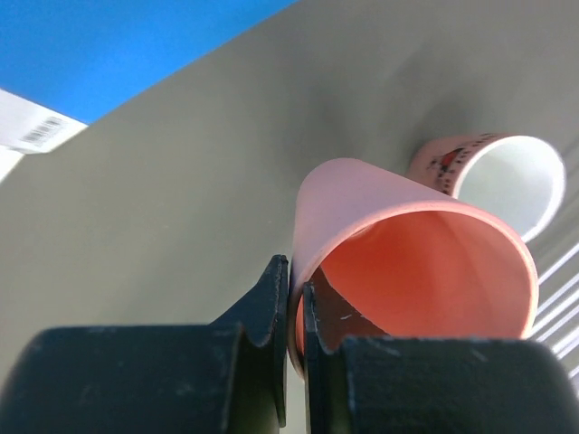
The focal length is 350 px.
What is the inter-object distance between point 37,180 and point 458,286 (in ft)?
0.932

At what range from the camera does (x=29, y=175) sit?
0.254 m

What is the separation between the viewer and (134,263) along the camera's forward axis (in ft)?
0.927

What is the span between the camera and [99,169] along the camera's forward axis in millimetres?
258

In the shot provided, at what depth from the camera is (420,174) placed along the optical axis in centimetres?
25.3

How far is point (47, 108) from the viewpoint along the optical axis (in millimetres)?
211

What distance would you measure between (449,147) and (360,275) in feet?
0.361

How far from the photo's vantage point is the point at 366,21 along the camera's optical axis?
0.806ft

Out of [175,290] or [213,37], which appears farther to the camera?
[175,290]

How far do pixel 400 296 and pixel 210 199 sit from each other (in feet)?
0.536

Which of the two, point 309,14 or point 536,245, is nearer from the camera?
point 309,14

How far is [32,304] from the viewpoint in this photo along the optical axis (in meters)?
0.284

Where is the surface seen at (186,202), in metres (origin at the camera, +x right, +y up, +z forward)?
(-0.083, 0.012, 0.272)

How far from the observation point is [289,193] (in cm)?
27.8

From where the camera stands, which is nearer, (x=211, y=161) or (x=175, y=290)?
(x=211, y=161)

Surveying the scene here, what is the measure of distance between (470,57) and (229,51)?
17.7 cm

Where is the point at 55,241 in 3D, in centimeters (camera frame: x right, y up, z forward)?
(-18.5, -1.9, 27.1)

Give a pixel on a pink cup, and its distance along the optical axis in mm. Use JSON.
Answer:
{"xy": [507, 176], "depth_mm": 220}
